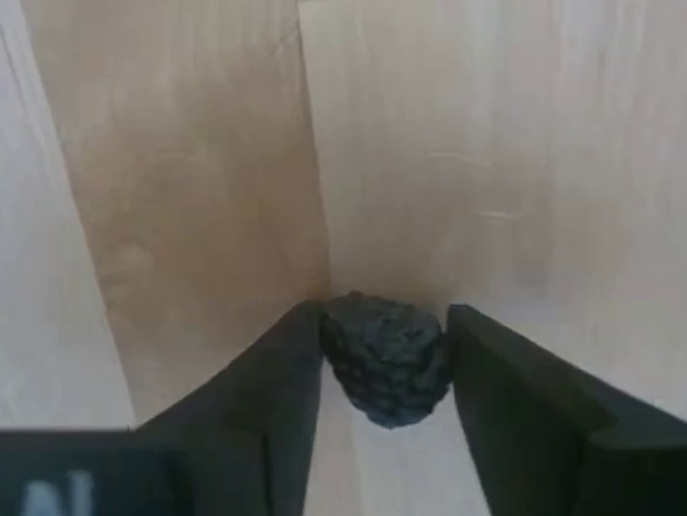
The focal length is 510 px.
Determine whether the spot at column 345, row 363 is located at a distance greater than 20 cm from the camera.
No

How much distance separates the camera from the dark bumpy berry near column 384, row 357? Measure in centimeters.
In this image, the depth of the dark bumpy berry near column 384, row 357 is roughly 9 cm.

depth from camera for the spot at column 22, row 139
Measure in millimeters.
In camera coordinates, the spot at column 22, row 139 has a depth of 85 mm.

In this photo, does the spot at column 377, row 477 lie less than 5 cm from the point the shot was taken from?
No

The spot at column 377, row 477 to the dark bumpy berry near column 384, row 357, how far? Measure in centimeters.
The distance separating the spot at column 377, row 477 and the dark bumpy berry near column 384, row 357 is roughly 4 cm.

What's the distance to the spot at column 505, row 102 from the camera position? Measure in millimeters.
The distance from the camera to the spot at column 505, row 102 is 93 mm.

